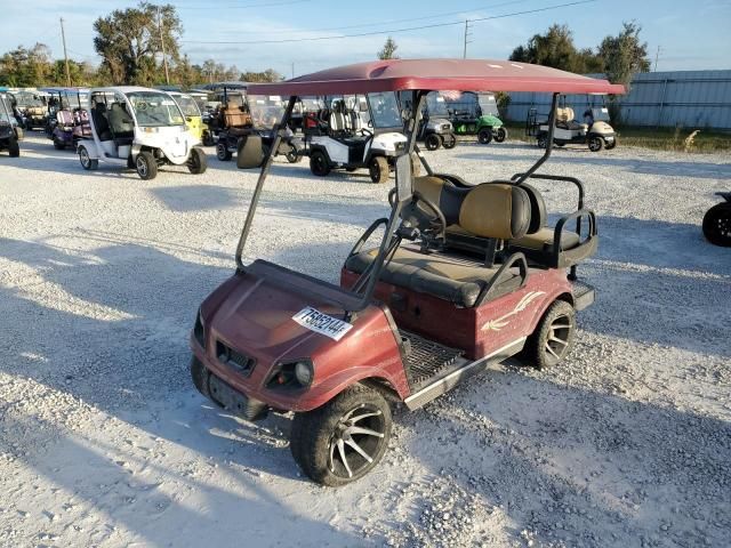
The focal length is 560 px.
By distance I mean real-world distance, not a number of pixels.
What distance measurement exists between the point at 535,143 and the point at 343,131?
9.15 metres

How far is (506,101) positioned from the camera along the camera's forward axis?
87.2ft

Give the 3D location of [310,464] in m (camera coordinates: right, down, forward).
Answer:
(-0.25, 0.87, 2.56)

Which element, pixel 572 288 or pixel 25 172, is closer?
pixel 572 288

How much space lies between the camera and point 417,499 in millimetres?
2609

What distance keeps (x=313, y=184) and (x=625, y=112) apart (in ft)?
63.2

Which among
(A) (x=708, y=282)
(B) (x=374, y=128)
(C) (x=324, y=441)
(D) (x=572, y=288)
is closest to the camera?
(C) (x=324, y=441)

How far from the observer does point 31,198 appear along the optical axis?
9.30 metres

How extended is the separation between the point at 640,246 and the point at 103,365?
589 centimetres

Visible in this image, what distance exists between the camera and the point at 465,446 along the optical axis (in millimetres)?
2979

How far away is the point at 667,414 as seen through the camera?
326 centimetres

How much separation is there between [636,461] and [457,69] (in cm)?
221

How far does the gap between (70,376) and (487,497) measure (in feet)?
9.06

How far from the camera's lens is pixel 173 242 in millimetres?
6633

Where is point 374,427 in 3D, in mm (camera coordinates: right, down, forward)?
(42, 761, 2756)

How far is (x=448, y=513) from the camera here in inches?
99.1

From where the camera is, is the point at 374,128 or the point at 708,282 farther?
the point at 374,128

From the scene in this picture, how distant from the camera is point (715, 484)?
106 inches

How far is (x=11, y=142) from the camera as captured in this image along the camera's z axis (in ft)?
46.7

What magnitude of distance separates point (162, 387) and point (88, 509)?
107cm

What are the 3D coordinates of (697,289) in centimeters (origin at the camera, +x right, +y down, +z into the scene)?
(313, 15, 525)

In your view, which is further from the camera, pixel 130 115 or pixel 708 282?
pixel 130 115

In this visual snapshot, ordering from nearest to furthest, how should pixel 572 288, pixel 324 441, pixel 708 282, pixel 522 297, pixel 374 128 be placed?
pixel 324 441 → pixel 522 297 → pixel 572 288 → pixel 708 282 → pixel 374 128
